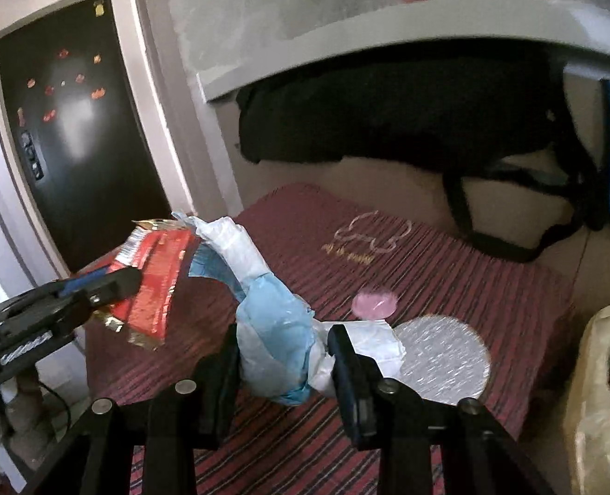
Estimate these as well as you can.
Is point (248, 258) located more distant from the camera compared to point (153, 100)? No.
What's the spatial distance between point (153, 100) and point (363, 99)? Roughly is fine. Close to 1.97 m.
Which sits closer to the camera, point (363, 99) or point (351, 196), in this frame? Point (363, 99) is nearer.
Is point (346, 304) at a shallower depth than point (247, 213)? Yes.
